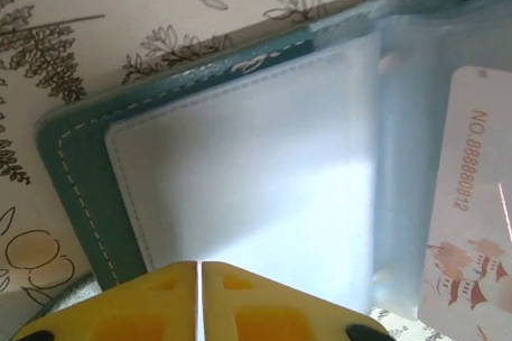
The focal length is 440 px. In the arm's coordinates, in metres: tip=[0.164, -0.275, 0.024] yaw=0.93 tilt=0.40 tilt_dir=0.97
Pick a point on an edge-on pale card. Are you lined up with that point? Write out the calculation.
Edge-on pale card: pixel (491, 199)
Where the gripper would land: (186, 257)
Error right in the image ~ 0.066 m
Error up in the image ~ 0.010 m
Image right, in the arm's axes = (cos(yaw), sin(yaw)) = (cos(0.93), sin(0.93)) = (0.598, 0.802)
Image up, in the arm's axes = (-sin(yaw), cos(yaw)) = (-0.802, 0.598)
Move = error right * image right + error up * image up = 0.066 * (0.598, 0.802) + 0.010 * (-0.802, 0.598) = (0.031, 0.059) m
Target = tip + move = (0.164, -0.275) + (0.031, 0.059) = (0.195, -0.216) m
Distance to move = sqrt(0.031**2 + 0.059**2) = 0.067 m
Lined up (within 0.02 m)? 0.067 >= 0.02, so no
